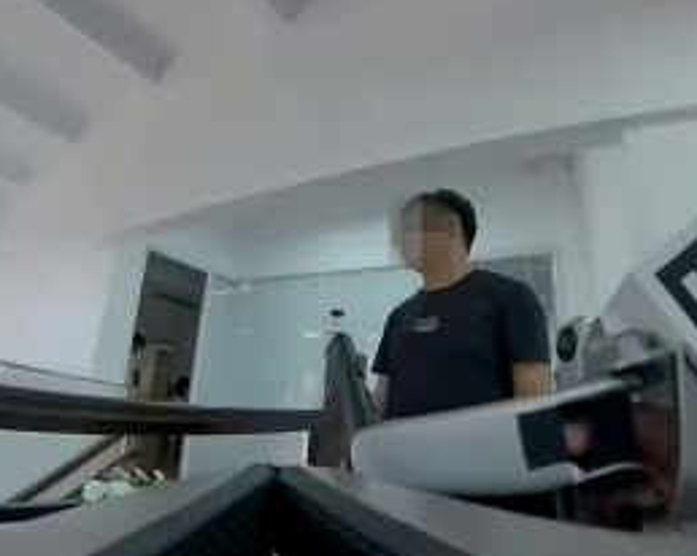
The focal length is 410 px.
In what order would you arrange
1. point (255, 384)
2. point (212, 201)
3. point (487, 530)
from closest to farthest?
1. point (487, 530)
2. point (212, 201)
3. point (255, 384)

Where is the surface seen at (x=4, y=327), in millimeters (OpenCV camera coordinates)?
(-3935, 610, 3661)

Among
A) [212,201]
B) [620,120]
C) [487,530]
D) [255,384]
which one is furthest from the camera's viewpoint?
[255,384]

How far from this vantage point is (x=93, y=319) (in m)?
3.035

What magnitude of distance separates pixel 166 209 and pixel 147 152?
69.4 cm

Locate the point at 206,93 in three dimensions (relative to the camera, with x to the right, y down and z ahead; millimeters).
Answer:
(-1035, -1421, 2798)

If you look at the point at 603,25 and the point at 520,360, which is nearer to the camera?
the point at 520,360

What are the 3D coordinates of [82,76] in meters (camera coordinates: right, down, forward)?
(-2.423, -1.931, 3.062)

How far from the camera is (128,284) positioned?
3.317 m

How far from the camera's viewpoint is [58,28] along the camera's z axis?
2515 mm

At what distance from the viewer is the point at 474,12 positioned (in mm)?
1990

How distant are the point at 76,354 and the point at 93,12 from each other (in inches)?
116.47

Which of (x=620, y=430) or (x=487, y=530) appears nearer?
(x=487, y=530)

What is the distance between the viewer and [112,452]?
2.148 metres

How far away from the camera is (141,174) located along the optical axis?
288.7 cm

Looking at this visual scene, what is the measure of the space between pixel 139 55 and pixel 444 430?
391.9cm

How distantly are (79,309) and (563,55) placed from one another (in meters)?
3.932

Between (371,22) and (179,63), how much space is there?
1.870 meters

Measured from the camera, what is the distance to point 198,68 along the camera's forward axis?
2.961 m

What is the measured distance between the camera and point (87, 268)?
3240 mm

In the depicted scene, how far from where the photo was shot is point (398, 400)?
102.5cm

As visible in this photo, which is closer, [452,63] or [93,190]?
[452,63]

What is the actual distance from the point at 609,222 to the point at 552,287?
33.66 inches
